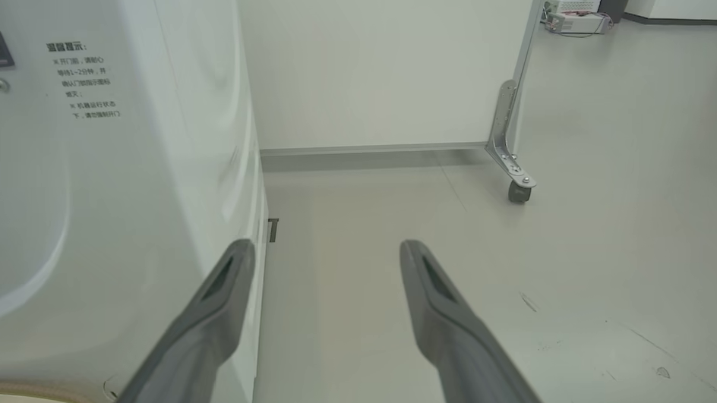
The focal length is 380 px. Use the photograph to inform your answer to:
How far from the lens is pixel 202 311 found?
0.245 feet

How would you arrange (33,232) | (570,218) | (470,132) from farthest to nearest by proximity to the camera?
(470,132)
(570,218)
(33,232)

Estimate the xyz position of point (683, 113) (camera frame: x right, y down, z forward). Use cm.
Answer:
(108.7, -29.5, 135.8)

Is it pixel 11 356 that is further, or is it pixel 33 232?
pixel 11 356

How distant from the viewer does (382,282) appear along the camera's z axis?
2.228 feet

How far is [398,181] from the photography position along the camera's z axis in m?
0.973

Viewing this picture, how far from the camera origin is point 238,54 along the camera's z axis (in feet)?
1.750

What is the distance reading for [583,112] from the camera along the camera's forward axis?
135.4 cm

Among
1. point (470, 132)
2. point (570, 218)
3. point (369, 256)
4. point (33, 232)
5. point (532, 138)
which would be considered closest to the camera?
point (33, 232)

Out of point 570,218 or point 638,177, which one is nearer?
point 570,218

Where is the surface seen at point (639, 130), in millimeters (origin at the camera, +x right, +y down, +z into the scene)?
(861, -218, 1243)

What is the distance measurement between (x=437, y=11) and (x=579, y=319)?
63.9 centimetres

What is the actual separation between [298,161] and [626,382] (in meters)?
0.825

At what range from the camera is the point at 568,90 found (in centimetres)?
154.0

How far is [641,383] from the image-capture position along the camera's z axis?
537 millimetres

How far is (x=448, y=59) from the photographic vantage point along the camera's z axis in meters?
0.874

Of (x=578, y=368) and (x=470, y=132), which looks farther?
(x=470, y=132)

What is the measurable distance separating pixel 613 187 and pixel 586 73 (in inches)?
39.30

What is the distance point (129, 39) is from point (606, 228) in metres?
0.911

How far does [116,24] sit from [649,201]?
1.079 metres

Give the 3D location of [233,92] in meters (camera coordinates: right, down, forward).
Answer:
(-0.164, -0.144, 0.482)

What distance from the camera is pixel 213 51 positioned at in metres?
0.385

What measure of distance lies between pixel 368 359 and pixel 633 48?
91.60 inches
